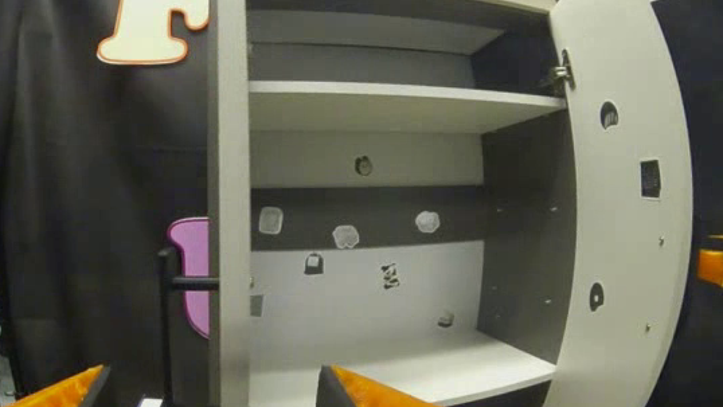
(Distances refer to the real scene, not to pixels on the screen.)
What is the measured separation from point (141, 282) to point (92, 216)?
171 mm

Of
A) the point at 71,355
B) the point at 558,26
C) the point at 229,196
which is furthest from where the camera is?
the point at 71,355

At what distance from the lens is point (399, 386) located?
1.876ft

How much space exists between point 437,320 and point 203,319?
0.448 meters

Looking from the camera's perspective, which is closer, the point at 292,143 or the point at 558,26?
the point at 558,26

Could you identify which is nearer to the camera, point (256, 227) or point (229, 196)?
point (229, 196)

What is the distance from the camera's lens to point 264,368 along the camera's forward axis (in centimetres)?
62.0

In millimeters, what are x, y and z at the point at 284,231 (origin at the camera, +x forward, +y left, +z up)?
(695, 125, -53)

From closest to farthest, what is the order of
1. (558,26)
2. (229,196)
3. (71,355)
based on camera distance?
(229,196) → (558,26) → (71,355)

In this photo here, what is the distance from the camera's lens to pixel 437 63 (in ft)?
2.614

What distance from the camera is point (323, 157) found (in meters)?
0.719

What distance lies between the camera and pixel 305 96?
0.495 meters

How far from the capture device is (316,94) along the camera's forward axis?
494 mm

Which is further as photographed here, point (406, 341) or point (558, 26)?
point (406, 341)

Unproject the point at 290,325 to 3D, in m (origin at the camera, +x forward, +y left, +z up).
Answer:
(0.703, 0.110, -0.238)

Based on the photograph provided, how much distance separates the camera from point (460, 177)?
0.812 metres

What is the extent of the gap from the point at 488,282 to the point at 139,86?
0.785 meters

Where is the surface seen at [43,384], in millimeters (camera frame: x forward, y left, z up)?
(587, 565, -420)

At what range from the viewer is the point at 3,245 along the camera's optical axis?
549mm

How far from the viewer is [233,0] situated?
0.629 ft

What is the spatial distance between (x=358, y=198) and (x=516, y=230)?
29.0 cm

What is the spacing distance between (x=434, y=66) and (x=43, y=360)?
3.238 feet

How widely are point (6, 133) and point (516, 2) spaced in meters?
0.876
